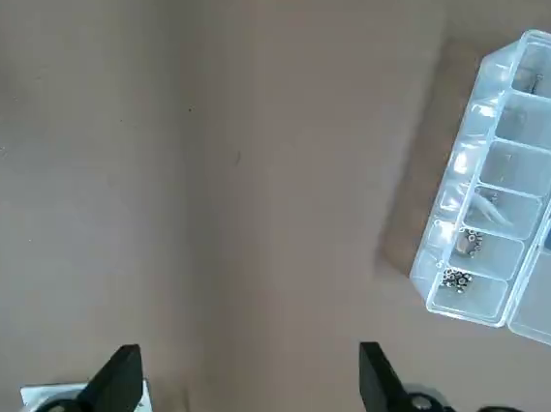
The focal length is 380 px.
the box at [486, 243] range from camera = 20.6 inches.
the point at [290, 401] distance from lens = 24.9 inches.
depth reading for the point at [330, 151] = 21.6 inches.
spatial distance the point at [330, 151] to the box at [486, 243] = 10.0 inches.
